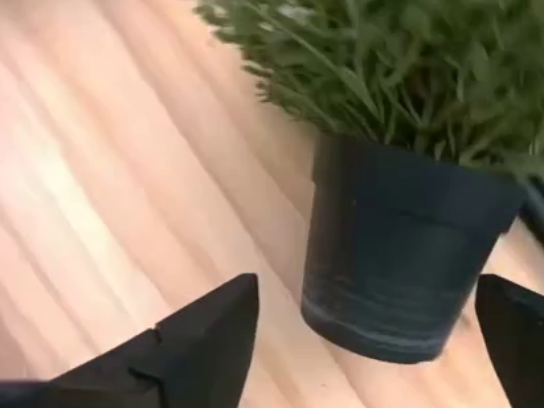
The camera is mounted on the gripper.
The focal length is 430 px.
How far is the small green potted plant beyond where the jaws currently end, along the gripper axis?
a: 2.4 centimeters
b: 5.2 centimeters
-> b
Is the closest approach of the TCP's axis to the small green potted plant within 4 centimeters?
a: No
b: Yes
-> a
